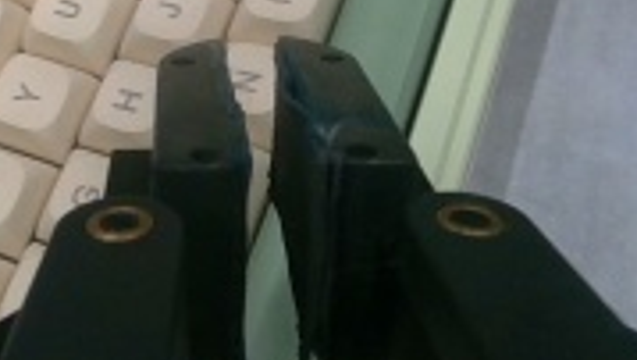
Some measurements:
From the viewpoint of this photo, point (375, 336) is 3.5 inches away.
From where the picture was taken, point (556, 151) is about 6.2 inches away.
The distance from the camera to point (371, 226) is 3.3 inches.
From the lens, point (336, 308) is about 3.4 inches away.
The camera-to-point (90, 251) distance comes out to 2.7 inches.
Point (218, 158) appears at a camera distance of 3.2 inches.
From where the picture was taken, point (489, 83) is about 5.7 inches away.
